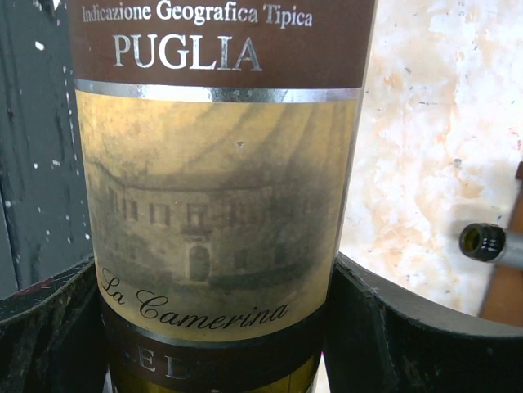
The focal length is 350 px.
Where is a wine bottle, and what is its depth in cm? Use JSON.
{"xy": [217, 82], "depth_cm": 6.2}
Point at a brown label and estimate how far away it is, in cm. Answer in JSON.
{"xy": [268, 44], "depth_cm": 6.2}
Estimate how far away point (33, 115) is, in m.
0.241
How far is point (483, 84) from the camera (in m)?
0.278
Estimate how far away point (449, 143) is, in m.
0.282
